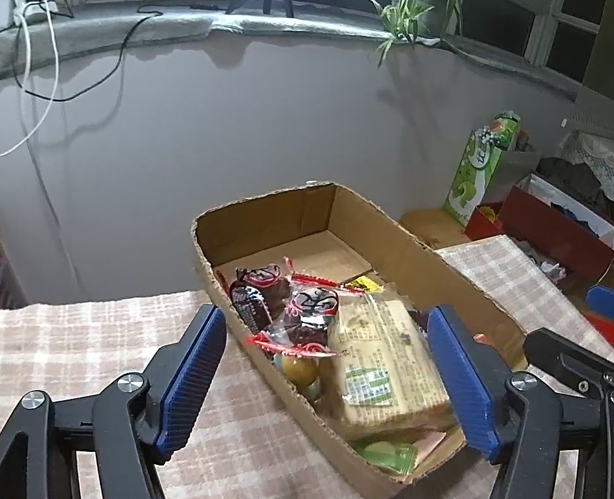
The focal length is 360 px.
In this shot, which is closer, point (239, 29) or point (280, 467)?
point (280, 467)

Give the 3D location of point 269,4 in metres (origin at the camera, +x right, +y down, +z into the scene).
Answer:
(-0.076, -0.447, 0.553)

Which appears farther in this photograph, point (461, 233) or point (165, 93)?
point (461, 233)

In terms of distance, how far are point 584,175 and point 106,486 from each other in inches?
48.88

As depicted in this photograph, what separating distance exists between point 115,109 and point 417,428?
1.993ft

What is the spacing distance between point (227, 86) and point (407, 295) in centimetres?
45.6

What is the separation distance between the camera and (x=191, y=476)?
7.48 inches

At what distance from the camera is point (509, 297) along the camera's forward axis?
35.5cm

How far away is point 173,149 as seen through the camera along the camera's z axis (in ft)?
1.96

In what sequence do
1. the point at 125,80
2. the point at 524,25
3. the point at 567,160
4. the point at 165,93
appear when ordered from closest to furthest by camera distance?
the point at 125,80
the point at 165,93
the point at 567,160
the point at 524,25

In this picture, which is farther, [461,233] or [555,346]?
[461,233]

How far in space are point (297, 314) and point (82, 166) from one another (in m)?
0.56

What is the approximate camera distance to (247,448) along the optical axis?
0.21 metres

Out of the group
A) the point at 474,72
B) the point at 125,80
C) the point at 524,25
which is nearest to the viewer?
the point at 125,80

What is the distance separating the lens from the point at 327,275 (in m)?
0.34

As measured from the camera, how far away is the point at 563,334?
12.46 inches

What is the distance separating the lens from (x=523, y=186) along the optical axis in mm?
753

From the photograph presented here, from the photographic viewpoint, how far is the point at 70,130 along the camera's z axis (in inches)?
19.84

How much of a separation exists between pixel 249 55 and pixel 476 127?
1.956ft

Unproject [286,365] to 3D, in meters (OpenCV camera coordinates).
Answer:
(-0.014, 0.075, 0.227)

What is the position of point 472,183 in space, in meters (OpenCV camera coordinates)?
(0.422, -0.163, 0.843)

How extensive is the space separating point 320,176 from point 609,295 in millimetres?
625

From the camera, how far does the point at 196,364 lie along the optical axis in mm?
95
